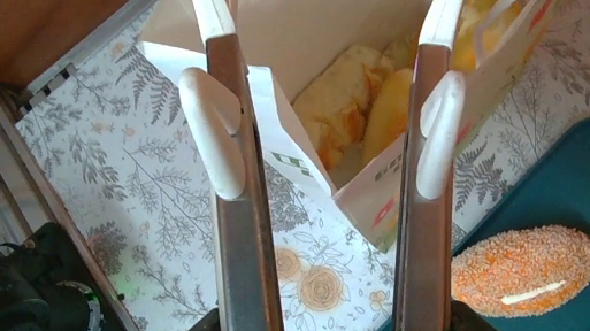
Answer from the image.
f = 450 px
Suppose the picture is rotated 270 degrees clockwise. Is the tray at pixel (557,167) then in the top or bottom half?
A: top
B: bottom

A: top

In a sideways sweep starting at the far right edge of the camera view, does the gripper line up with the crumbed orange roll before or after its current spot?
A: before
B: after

A: before

